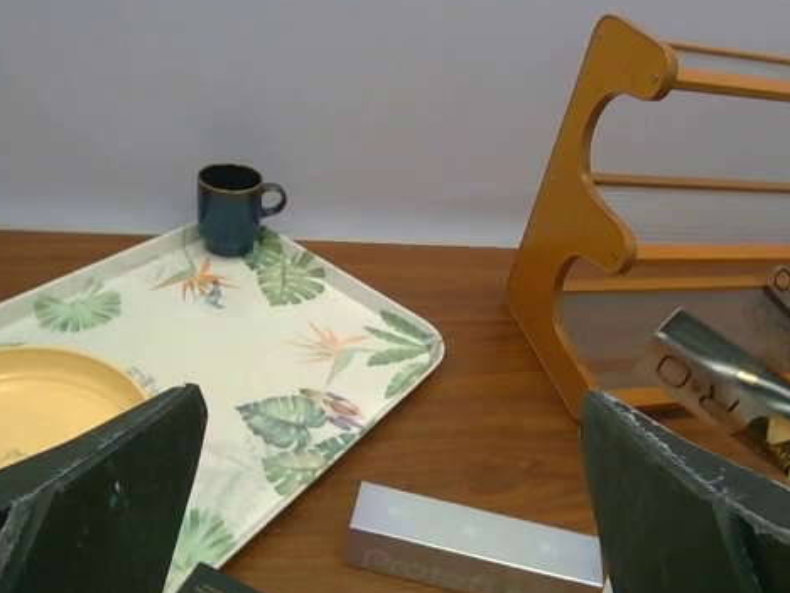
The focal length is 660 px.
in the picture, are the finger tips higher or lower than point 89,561 higher
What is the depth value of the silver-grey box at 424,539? 42.3 cm
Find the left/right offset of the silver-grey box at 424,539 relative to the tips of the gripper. 0.8 cm to the right
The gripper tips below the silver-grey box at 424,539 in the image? no
